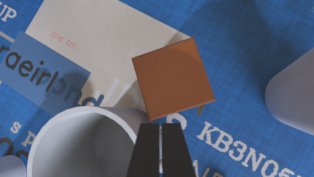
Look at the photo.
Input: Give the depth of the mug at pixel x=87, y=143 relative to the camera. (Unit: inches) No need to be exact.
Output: about 7 in
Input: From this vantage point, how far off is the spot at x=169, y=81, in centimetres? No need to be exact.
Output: about 14 cm
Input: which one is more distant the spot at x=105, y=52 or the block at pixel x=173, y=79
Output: the spot at x=105, y=52
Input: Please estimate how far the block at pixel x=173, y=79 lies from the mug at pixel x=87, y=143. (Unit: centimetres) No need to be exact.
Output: about 10 cm
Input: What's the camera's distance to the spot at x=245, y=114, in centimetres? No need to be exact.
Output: about 18 cm
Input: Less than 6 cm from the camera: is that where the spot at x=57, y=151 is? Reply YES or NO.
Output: NO
